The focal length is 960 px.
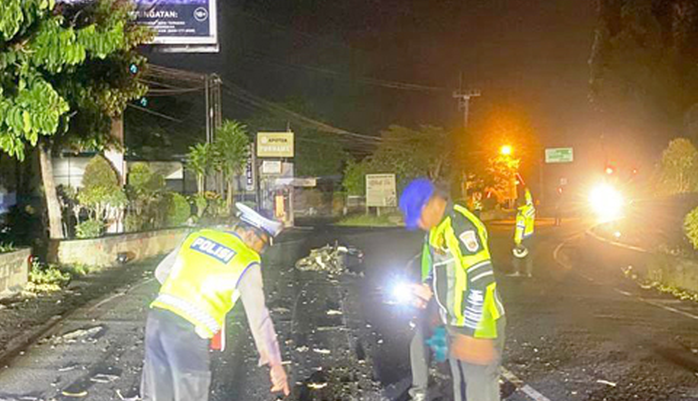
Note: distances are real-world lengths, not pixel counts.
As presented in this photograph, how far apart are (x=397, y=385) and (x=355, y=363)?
39.9 inches

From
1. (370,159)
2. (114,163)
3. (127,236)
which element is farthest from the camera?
(370,159)

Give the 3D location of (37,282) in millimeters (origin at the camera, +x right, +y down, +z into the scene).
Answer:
(-5280, 1399, 15953)

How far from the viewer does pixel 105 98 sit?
17439 millimetres

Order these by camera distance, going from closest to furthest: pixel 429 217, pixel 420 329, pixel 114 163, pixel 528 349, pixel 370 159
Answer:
pixel 429 217 → pixel 420 329 → pixel 528 349 → pixel 114 163 → pixel 370 159

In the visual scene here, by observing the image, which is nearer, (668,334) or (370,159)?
(668,334)

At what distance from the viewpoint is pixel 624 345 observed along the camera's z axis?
407 inches

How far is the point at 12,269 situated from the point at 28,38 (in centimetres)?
372

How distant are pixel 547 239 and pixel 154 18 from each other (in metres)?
14.6

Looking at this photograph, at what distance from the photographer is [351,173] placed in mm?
59990

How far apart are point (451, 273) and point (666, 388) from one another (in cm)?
345

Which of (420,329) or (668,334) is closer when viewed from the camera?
(420,329)

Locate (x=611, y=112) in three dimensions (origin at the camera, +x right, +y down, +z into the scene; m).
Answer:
(10.50, -3.56, 39.42)

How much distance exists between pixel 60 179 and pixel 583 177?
48.7 metres

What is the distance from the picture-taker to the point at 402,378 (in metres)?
8.58

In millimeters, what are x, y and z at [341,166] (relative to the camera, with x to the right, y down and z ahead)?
(-670, -2732, 76545)

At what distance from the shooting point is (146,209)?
27804mm

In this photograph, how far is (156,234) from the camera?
2465cm

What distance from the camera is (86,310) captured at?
43.3ft

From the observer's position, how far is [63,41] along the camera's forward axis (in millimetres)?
13451

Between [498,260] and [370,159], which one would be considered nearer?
[498,260]

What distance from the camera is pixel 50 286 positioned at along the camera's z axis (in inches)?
623

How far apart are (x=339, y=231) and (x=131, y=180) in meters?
10.6
